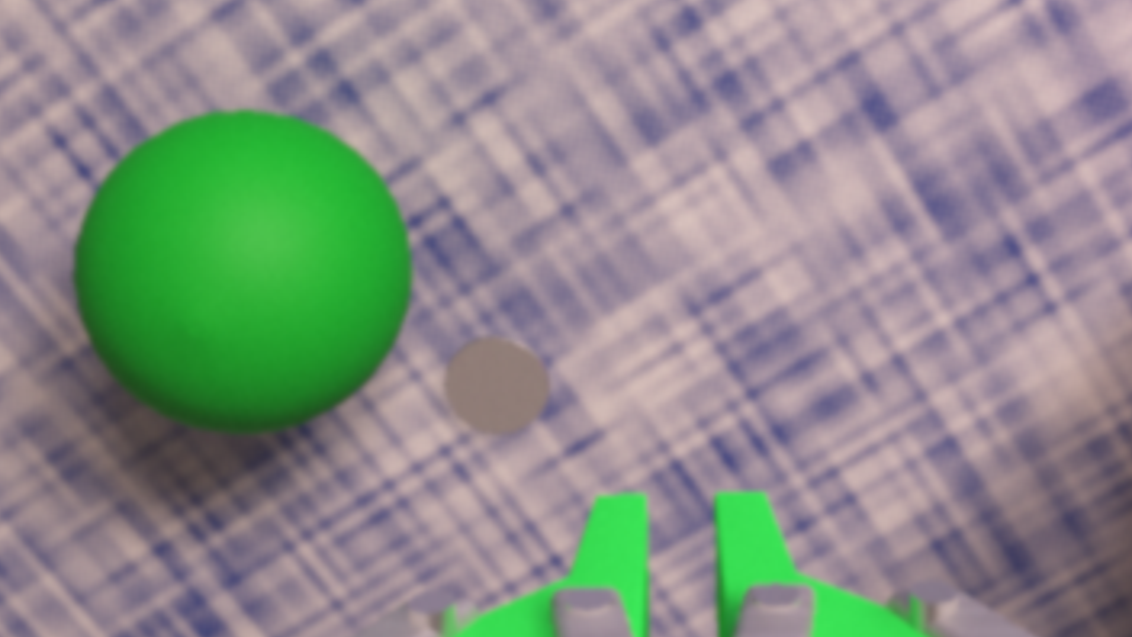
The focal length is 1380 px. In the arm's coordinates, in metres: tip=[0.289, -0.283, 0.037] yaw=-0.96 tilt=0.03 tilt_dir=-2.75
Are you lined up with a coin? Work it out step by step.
Coin: pixel (496, 384)
Where the gripper would land: (679, 246)
Gap right in the image ≈ -0.039 m
Gap up in the image ≈ -0.029 m
Image right, in the arm's axes = (cos(yaw), sin(yaw)) = (cos(-0.96), sin(-0.96)) = (0.574, -0.819)
Image up, in the arm's axes = (-sin(yaw), cos(yaw)) = (0.819, 0.574)
Move = gap right × image right + gap up × image up = -0.039 × (0.574, -0.819) + (-0.029) × (0.819, 0.574) = (-0.046, 0.015) m
Goal = tip + move = (0.289, -0.283) + (-0.046, 0.015) = (0.243, -0.268) m
Length of the move = √((-0.046)² + 0.015²) = 0.048 m
Lined up (within 0.02 m)? 0.048 ≥ 0.02, so no
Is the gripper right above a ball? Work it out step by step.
Ball: pixel (242, 271)
Where the gripper would land: (679, 246)
Gap right in the image ≈ -0.072 m
Gap up in the image ≈ 0.015 m
Image right, in the arm's axes = (cos(yaw), sin(yaw)) = (cos(-0.96), sin(-0.96)) = (0.574, -0.819)
Image up, in the arm's axes = (-sin(yaw), cos(yaw)) = (0.819, 0.574)
Move = gap right × image right + gap up × image up = -0.072 × (0.574, -0.819) + 0.015 × (0.819, 0.574) = (-0.029, 0.068) m
Goal = tip + move = (0.289, -0.283) + (-0.029, 0.068) = (0.260, -0.215) m
Length of the move = √((-0.029)² + 0.068²) = 0.074 m
Lined up (within 0.02 m)? 0.074 ≥ 0.02, so no
